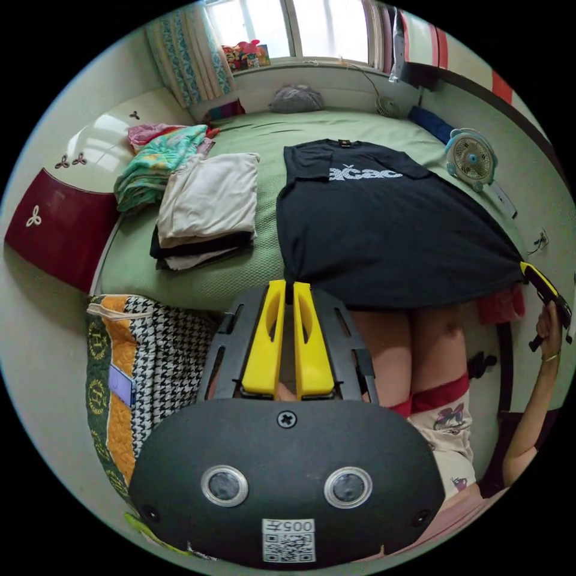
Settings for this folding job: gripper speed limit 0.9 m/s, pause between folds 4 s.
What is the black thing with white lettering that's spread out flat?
A T-shirt
Estimate how far the green bed at (264, 174) lies from the surface at (200, 171) in the physical scene.
24.7 cm
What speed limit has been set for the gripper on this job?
The gripper speed limit is 0.9 m/s.
Compared with the surface at (283, 168), is the surface at (166, 323) closer to the camera? (Y/N)
Y
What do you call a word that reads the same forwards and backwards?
A palindrome
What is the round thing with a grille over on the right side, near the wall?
An electric fan
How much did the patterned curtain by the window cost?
Can't tell from the photo
